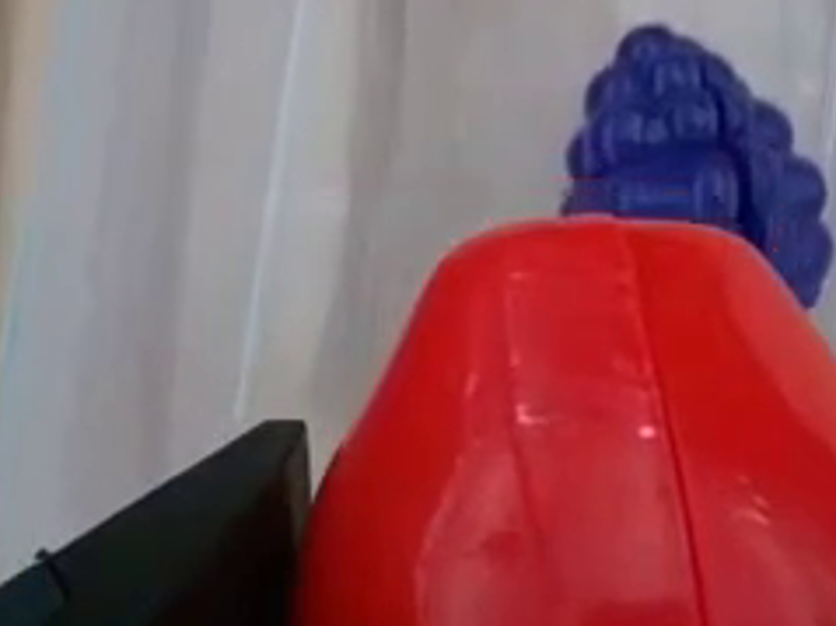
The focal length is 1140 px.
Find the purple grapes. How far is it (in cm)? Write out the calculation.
Location: (694, 145)
Endpoints: (586, 109), (826, 198)
Span in pixels = √((826 − 586)² + (198 − 109)²) = 256 px
Physical span ≈ 4.4 cm
Depth = focal length × physical span ÷ span in pixels = 1140 × 4.4 ÷ 256 = 19.6 cm
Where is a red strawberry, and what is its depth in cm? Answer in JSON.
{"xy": [631, 550], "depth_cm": 7.2}
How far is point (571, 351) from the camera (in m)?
0.081
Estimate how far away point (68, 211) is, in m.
0.255
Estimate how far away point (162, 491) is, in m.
0.087
